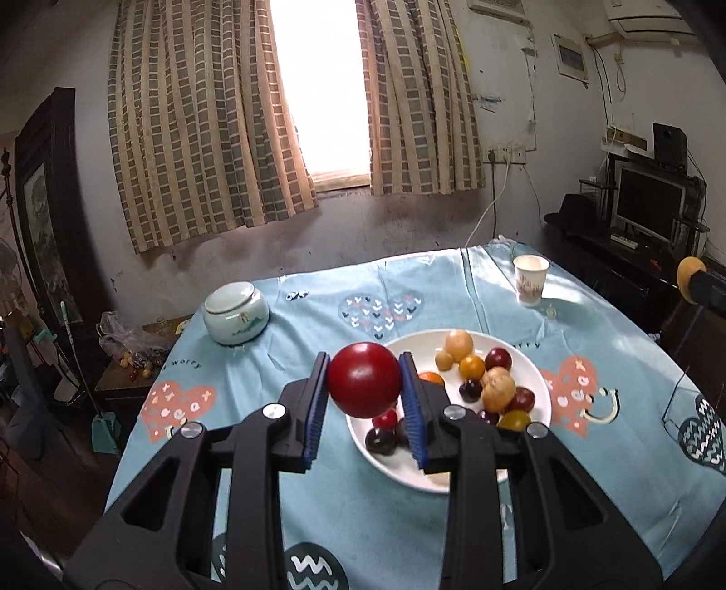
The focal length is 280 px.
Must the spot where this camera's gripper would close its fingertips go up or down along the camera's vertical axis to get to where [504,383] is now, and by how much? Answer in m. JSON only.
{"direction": "down", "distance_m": 0.070}

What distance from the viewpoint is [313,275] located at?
27.29 inches

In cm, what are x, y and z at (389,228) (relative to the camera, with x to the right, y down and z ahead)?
(11.1, -25.1, 115.7)

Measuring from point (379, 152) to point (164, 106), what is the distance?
35.96 inches

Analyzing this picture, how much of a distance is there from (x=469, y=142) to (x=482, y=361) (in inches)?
34.76

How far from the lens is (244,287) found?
1.702ft

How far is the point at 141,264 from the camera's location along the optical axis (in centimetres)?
104.3

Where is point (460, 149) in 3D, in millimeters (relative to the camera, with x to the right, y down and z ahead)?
(359, -508, 895)

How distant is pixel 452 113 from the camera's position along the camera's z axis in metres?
0.824

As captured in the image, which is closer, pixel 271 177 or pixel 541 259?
pixel 541 259

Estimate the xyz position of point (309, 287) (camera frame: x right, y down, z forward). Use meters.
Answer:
(-0.122, 0.001, 0.632)

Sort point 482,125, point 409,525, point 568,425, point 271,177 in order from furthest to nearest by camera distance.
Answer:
point 482,125
point 271,177
point 568,425
point 409,525

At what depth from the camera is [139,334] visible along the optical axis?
2.710 ft

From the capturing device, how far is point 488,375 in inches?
12.31

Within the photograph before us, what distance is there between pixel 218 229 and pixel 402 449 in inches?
38.27

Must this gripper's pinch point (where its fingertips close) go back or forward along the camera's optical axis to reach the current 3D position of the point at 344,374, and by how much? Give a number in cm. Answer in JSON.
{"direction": "back", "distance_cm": 2.7}

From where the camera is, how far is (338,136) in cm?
95.9

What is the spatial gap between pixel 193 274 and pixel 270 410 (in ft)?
4.198

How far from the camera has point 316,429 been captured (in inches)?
3.22

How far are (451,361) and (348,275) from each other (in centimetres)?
36.1

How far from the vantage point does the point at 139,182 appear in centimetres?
83.1

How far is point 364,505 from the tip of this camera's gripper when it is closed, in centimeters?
21.4

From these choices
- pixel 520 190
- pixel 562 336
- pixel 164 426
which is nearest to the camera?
pixel 164 426

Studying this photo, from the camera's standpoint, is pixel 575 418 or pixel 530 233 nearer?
pixel 575 418

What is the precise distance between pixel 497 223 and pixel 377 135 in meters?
0.692

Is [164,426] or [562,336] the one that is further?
[562,336]

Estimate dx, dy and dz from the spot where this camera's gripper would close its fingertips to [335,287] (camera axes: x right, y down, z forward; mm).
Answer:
(-60, -35, 492)
